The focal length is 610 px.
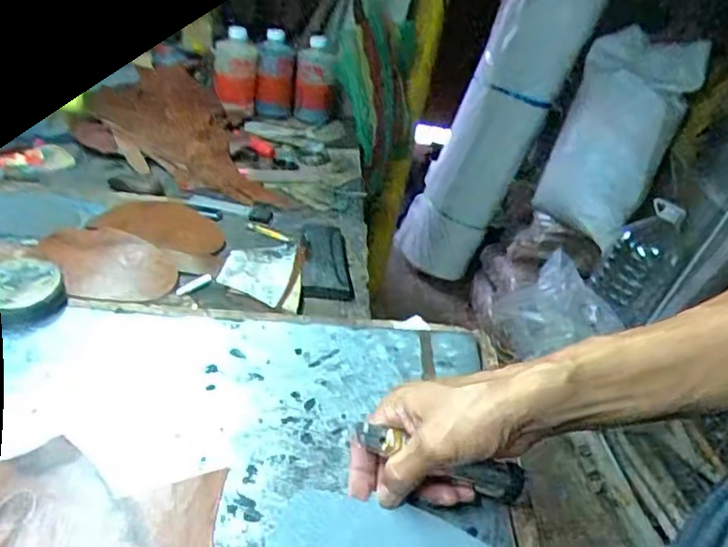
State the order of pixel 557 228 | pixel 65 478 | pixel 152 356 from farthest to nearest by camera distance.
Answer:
1. pixel 557 228
2. pixel 152 356
3. pixel 65 478

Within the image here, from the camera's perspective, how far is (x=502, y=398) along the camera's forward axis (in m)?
0.371

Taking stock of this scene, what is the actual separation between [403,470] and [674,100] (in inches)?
73.68

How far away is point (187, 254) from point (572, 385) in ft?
1.488

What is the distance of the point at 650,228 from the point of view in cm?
168.6

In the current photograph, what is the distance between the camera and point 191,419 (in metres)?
0.473

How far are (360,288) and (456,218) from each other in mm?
1883

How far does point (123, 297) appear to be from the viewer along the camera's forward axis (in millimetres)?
623

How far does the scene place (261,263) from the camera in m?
0.676

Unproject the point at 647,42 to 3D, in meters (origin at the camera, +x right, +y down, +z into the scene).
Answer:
(0.891, -0.724, 1.908)

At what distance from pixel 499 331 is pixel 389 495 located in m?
1.424

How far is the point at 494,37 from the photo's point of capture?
1.942 meters

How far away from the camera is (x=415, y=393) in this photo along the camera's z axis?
1.316ft

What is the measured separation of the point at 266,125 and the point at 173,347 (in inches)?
25.50

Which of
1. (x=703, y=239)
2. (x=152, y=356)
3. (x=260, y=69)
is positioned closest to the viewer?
(x=152, y=356)

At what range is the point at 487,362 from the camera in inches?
22.20

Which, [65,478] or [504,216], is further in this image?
[504,216]

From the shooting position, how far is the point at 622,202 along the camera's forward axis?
2.001m

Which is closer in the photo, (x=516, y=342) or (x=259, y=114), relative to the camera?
(x=259, y=114)

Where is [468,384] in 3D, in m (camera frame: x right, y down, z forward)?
(0.066, 0.071, 0.387)

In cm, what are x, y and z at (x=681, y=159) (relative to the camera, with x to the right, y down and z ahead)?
(90.0, -32.2, 172.1)

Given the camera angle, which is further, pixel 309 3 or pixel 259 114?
pixel 309 3

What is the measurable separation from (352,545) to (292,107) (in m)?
0.929
